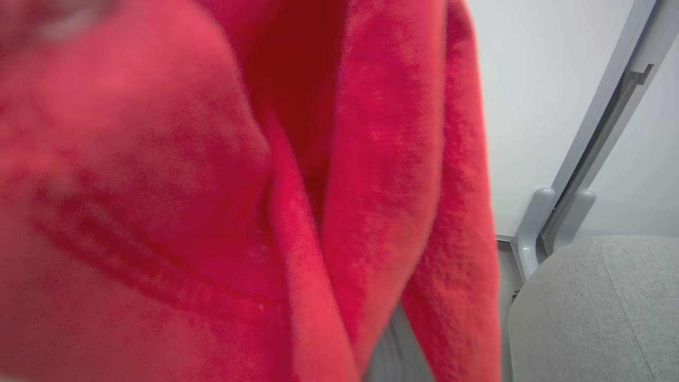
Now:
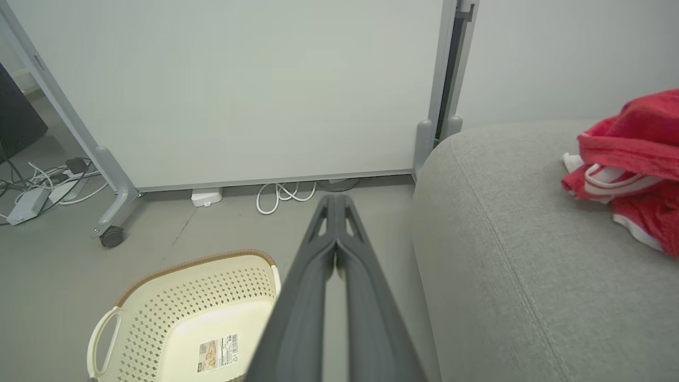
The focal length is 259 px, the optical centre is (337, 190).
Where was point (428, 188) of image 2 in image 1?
[558, 306]
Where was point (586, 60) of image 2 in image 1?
out of view
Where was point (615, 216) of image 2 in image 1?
out of view
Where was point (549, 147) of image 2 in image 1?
out of view
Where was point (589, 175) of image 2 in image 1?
out of view
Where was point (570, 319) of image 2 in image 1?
out of view
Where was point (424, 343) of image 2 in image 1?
out of view
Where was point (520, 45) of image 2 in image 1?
out of view
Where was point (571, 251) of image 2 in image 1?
out of view
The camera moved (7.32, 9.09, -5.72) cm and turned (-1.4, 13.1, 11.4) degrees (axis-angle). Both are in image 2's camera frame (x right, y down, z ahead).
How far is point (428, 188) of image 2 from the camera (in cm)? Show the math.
Match in image 1: (558, 306)
Lens distortion: too large to triangulate
Estimated depth ≈ 43.7 cm
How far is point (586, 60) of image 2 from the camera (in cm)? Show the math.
Match in image 1: out of view, so can't triangulate
Estimated depth ≈ 59.1 cm
